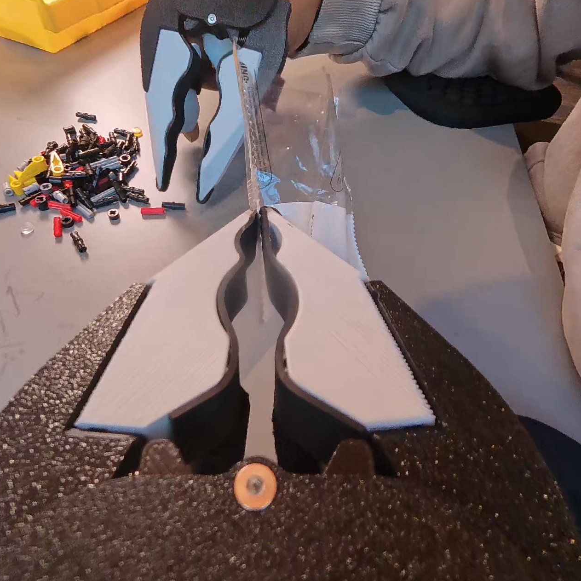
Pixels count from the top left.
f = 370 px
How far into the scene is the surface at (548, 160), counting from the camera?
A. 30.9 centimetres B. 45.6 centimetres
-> A
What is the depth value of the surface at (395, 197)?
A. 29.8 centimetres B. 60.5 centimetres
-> A
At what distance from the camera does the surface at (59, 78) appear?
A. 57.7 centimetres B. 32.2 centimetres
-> B
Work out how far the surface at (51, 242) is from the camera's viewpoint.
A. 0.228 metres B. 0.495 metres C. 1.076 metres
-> A
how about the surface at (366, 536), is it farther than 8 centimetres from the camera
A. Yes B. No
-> B
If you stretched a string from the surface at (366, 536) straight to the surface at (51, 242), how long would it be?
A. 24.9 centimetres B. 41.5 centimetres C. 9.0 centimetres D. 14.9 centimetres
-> A
